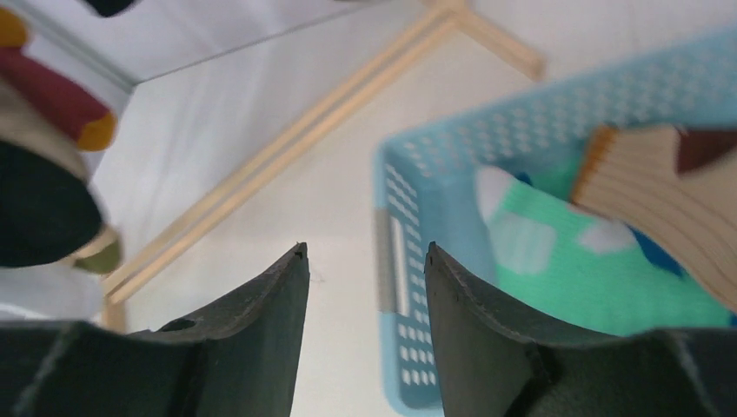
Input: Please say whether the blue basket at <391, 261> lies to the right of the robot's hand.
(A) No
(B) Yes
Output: B
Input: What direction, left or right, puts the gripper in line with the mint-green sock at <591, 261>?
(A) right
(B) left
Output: A
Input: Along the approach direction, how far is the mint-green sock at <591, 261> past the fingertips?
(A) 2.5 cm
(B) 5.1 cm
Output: B
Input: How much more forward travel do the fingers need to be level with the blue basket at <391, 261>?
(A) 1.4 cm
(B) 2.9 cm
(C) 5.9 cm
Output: C
